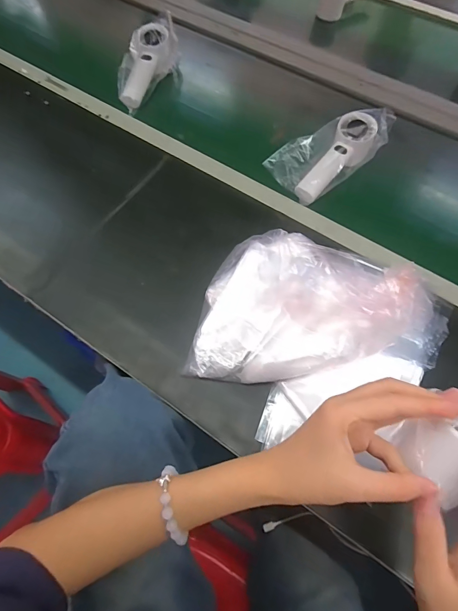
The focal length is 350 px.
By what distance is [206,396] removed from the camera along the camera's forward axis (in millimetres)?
399

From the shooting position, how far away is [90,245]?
0.48 metres

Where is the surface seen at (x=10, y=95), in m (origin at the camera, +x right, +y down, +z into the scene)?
(-0.388, -0.374, 0.607)

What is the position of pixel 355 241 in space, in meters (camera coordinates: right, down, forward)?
(0.178, -0.090, 0.486)

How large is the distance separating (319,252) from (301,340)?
119mm

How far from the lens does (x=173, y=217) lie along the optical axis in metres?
0.50

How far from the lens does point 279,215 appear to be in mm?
503

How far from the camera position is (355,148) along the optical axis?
516 mm

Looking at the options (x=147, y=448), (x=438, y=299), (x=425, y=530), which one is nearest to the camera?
(x=425, y=530)

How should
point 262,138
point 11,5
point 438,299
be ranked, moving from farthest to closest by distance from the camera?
point 11,5 > point 262,138 > point 438,299

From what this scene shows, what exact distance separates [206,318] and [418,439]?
249 millimetres

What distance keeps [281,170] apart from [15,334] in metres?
1.10

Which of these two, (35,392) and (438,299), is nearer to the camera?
(438,299)

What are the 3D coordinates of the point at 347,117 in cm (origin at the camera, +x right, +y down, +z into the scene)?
(17.9, -28.3, 52.1)

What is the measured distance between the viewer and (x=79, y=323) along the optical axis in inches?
17.08

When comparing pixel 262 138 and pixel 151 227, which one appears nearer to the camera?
pixel 151 227

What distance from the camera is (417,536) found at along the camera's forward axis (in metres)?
0.24

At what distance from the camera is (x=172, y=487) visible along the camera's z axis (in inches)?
10.86

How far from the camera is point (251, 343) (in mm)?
392

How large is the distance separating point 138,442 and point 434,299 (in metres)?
0.40

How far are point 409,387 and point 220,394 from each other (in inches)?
8.21

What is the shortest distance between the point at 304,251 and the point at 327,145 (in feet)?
0.67
